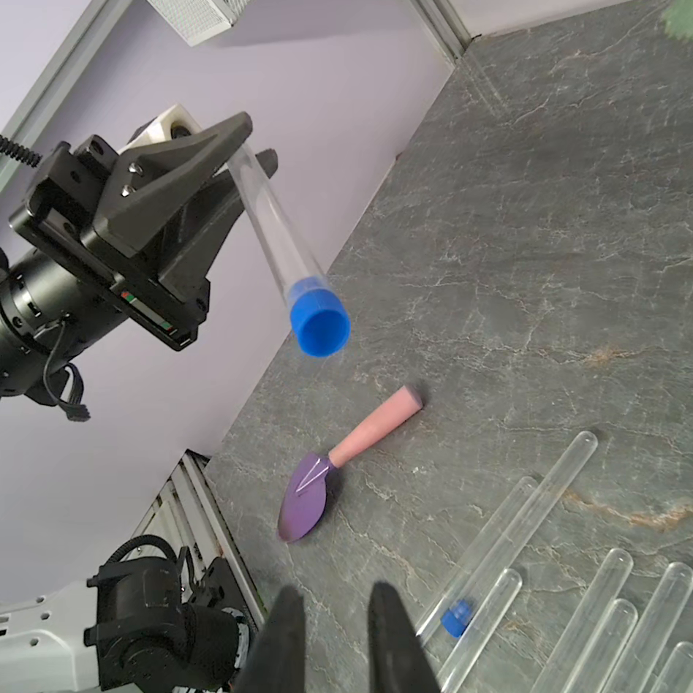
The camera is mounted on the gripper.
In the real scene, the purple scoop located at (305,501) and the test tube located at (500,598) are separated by 8.2 inches, point to point.
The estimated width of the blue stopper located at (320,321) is 0.6 inches.
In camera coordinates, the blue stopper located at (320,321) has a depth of 5.1 inches.
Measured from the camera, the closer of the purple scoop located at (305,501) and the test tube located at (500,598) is the test tube.
